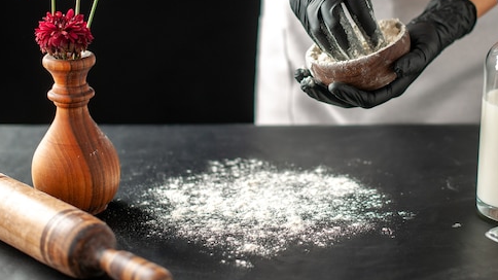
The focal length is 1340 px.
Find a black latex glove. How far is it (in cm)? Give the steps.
Position in the image: (413, 63)
Opposite edges: (324, 102), (474, 7)
Size in pixels = sqrt((474 - 324)^2 + (102 - 7)^2) = 178 px
Actual size ≈ 21.8 cm
Depth = focal length * actual size / size in pixels = 1340 * 21.8 / 178 = 164.1 cm
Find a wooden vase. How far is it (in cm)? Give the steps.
Position in the image: (75, 142)
Opposite edges: (65, 60), (83, 210)
Size in pixels = sqrt((83 - 65)^2 + (210 - 60)^2) = 151 px
Actual size ≈ 16.7 cm
Depth = focal length * actual size / size in pixels = 1340 * 16.7 / 151 = 148.2 cm
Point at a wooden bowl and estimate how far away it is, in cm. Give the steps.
Position in the image: (363, 65)
Opposite edges: (314, 77), (408, 45)
Size in pixels = sqrt((408 - 314)^2 + (77 - 45)^2) = 99 px
Actual size ≈ 11.4 cm
Depth = focal length * actual size / size in pixels = 1340 * 11.4 / 99 = 154.3 cm
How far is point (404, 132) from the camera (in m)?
1.792
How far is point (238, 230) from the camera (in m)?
1.473
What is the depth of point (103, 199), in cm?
149.8
